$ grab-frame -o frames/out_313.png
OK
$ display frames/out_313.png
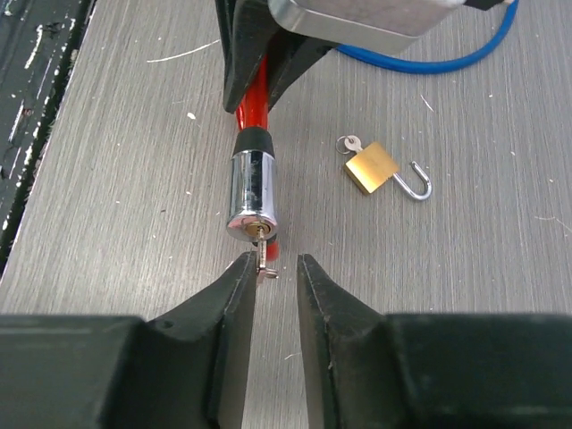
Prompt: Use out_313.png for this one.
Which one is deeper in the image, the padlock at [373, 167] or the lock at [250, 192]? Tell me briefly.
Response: The padlock is further.

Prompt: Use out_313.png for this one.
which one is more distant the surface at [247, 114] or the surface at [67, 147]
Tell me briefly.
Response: The surface at [67, 147], I'd say.

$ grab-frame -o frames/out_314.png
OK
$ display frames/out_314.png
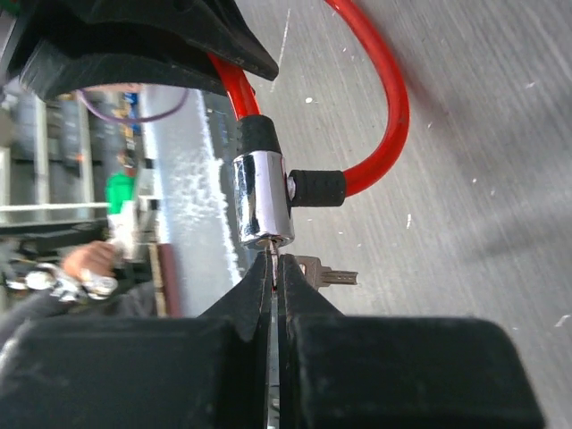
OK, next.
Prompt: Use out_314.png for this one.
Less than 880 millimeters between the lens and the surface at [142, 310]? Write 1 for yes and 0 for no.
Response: 0

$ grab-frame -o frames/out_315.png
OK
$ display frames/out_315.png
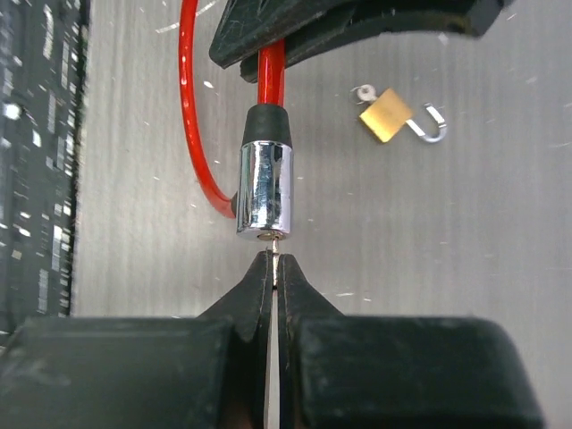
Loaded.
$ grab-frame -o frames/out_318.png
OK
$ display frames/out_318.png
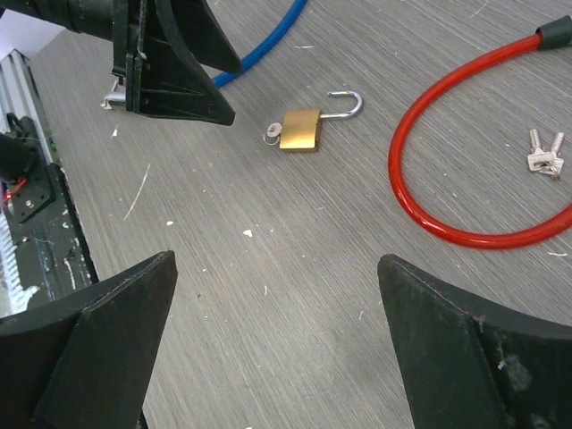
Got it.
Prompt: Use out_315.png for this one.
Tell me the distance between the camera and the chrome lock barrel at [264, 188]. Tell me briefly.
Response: 145 millimeters from the camera.

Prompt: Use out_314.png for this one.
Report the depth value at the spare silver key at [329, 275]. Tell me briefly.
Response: Approximately 155 millimeters.

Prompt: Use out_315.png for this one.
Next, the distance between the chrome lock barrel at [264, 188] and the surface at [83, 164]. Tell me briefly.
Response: Around 266 millimeters, point to point.

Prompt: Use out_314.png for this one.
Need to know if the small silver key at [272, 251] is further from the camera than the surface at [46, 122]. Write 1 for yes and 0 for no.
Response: 0

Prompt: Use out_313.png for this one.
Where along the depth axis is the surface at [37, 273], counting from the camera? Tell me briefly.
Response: Somewhere near 280 millimeters.

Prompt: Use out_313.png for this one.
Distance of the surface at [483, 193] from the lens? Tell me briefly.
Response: The camera is 395 millimeters from the surface at [483, 193].

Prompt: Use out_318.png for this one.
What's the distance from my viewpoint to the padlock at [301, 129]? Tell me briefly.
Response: Approximately 374 millimeters.

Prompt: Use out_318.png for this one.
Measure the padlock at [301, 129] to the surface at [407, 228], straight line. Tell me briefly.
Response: 150 millimeters

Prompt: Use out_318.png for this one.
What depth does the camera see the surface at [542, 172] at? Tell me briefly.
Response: Looks like 292 millimeters.

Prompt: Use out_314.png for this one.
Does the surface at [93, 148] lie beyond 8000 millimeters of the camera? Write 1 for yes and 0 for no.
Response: 0

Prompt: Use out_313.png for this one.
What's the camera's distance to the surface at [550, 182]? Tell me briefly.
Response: About 420 millimeters from the camera.

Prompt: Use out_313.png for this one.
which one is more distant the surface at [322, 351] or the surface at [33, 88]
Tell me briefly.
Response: Looks like the surface at [33, 88].

